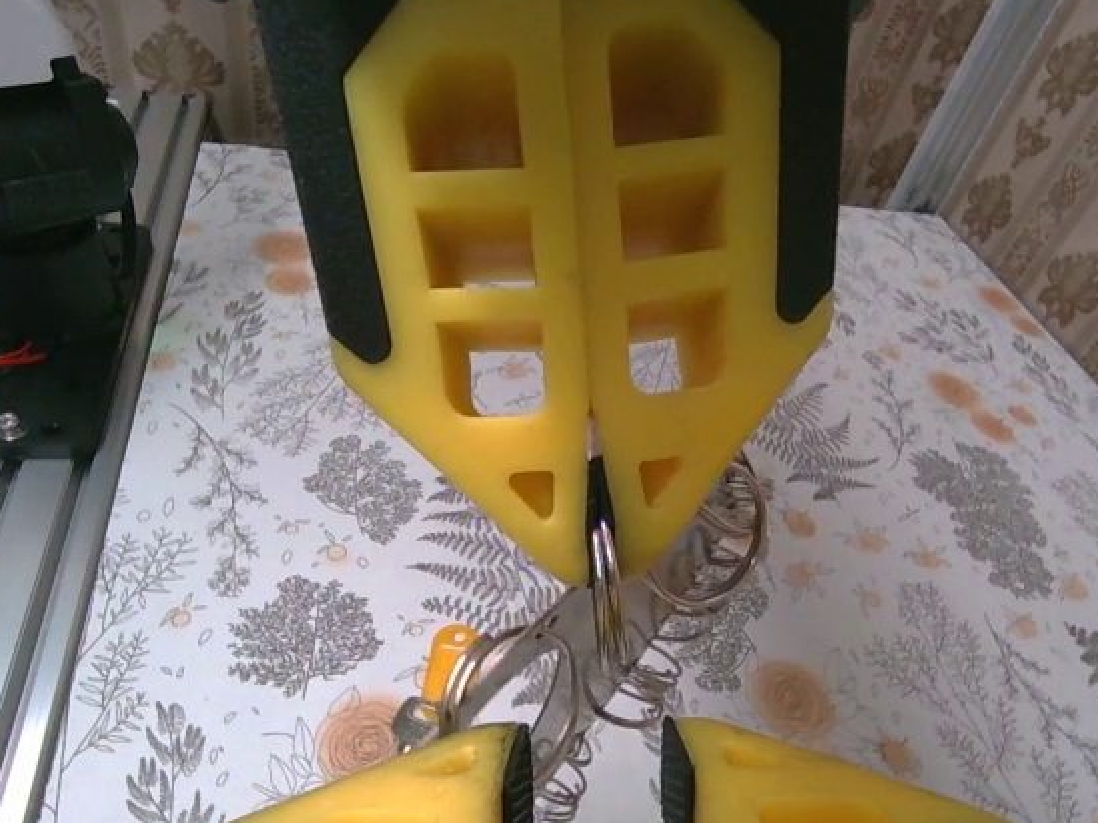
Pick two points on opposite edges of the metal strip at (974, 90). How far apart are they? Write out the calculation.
Actual size ≈ 5.7 cm
Endpoints: (952, 78), (1001, 106)
Size in the image = √((1001 - 952)² + (106 - 78)²) = 56 px
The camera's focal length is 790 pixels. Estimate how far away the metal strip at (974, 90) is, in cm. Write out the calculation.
Depth = focal length · actual size / size in the image = 790 · 5.7 / 56 = 80.4 cm
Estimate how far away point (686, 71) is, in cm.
7.8
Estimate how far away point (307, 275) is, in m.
0.52
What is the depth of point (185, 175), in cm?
57.0
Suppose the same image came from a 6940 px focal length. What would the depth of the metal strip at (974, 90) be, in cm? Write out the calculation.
Depth = focal length · actual size / size in the image = 6940 · 5.7 / 56 = 706.4 cm
